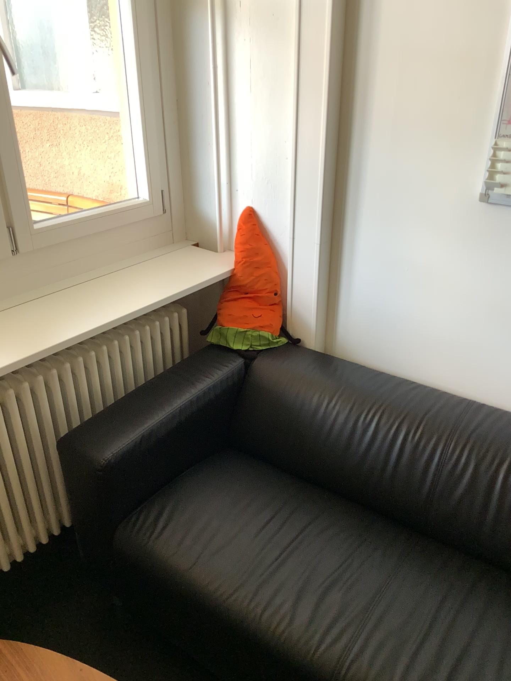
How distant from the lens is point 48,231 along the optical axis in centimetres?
179

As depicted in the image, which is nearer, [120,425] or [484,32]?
[484,32]

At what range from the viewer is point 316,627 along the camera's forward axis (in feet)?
4.20

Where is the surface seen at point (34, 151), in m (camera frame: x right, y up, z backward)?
(-1.08, 0.89, -2.78)

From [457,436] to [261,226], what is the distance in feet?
3.21

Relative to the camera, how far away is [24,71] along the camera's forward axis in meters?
2.34

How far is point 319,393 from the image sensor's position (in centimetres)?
178

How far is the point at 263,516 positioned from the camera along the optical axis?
1.62 m

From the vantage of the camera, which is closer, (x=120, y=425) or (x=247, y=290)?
(x=120, y=425)

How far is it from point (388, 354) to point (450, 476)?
49 cm

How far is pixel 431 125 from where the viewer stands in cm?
154

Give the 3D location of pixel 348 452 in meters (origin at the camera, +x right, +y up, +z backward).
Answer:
(0.28, -0.36, -1.70)

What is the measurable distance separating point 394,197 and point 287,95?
1.51ft

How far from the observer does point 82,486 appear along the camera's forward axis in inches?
61.8

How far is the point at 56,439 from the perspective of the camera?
1.77 m

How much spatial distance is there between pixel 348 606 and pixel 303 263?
1066mm

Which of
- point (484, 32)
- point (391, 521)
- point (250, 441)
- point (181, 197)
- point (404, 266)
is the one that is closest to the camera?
point (484, 32)

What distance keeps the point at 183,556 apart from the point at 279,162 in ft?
4.09

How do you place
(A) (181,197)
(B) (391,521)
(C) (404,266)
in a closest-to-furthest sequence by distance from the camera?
1. (B) (391,521)
2. (C) (404,266)
3. (A) (181,197)

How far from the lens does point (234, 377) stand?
1928 mm

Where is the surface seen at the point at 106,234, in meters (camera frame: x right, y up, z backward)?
(-0.52, 0.35, -1.98)

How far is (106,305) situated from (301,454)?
763mm
